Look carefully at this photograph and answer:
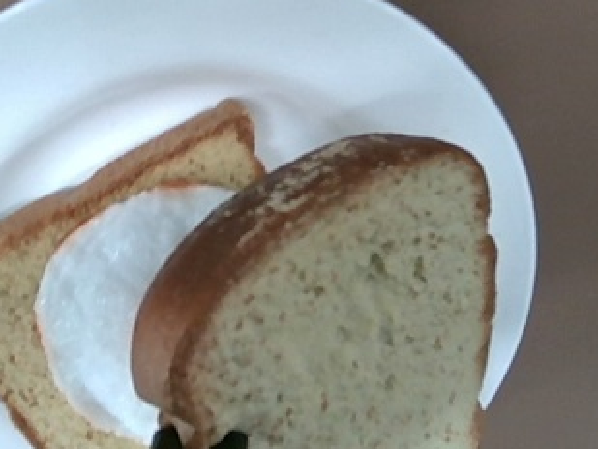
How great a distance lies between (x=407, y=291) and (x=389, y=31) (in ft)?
0.269

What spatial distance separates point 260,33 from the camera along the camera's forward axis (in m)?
0.211

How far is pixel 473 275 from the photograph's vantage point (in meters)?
0.180

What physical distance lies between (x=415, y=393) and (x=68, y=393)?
0.109 m

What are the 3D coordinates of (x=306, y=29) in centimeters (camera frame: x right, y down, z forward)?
(0.2, -5.5, 21.1)

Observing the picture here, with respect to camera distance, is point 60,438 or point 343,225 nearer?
point 343,225

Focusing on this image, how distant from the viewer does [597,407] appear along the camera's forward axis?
343mm

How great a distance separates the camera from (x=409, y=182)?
16.1 centimetres

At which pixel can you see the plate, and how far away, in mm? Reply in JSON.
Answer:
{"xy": [16, 107], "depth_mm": 208}

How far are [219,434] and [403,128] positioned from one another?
0.401ft

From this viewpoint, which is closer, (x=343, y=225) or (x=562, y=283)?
(x=343, y=225)

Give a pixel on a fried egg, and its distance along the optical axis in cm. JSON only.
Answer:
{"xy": [101, 299], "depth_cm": 21.4}

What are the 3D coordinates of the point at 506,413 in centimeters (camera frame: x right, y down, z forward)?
(8.9, 8.2, 33.2)

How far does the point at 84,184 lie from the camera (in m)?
0.226

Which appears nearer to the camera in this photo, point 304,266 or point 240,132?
point 304,266

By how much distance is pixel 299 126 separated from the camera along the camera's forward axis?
9.47 inches

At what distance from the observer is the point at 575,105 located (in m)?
0.276

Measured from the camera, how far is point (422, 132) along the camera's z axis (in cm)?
23.5

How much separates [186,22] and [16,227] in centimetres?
7.8
